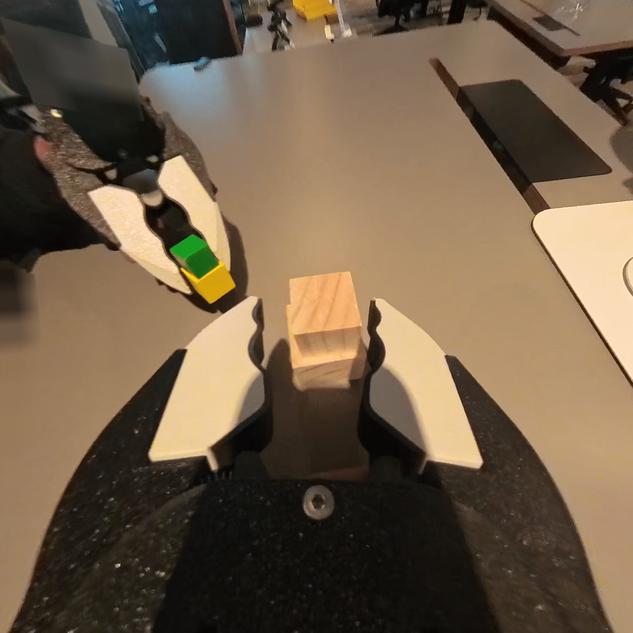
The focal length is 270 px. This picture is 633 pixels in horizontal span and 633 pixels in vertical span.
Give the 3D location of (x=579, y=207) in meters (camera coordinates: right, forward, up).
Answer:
(0.281, 0.284, 0.117)

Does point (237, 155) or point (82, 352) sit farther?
point (237, 155)

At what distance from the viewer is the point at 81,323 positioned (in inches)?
10.71

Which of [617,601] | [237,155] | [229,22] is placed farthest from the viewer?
[229,22]

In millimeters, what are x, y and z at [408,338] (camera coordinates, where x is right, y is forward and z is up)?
(33, 95, -8)

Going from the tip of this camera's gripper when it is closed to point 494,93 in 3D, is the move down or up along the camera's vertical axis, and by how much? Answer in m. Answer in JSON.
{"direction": "up", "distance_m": 0.341}

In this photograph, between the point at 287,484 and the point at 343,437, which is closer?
the point at 287,484

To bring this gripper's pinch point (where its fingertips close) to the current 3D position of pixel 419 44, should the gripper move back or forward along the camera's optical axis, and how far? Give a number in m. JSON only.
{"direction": "forward", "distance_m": 0.394}

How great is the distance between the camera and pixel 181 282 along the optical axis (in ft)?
0.666

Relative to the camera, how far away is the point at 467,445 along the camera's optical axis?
62 millimetres

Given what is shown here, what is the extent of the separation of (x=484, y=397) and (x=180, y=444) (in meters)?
0.080

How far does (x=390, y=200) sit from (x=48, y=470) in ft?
1.348

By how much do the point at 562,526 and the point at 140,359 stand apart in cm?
28.7

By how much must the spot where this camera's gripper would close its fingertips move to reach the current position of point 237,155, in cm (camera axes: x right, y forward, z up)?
(-11.8, 25.4, 23.1)

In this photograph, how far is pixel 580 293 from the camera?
9.29 inches

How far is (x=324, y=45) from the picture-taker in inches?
22.62

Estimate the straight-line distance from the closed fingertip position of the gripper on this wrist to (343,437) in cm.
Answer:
11.8

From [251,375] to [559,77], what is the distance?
671 mm

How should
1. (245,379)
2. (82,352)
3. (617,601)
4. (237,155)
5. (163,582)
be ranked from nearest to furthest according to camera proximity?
(163,582), (245,379), (617,601), (82,352), (237,155)

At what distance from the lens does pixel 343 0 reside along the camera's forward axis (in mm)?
3639

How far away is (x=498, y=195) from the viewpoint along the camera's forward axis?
0.309m

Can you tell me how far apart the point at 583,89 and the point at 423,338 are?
2.914 metres

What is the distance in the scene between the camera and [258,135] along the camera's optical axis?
0.420 metres

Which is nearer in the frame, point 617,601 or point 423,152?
point 617,601

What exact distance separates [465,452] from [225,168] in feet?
1.434

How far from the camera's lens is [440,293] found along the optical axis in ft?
0.829

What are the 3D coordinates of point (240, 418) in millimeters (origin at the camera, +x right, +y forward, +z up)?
(-19, 67, -26)
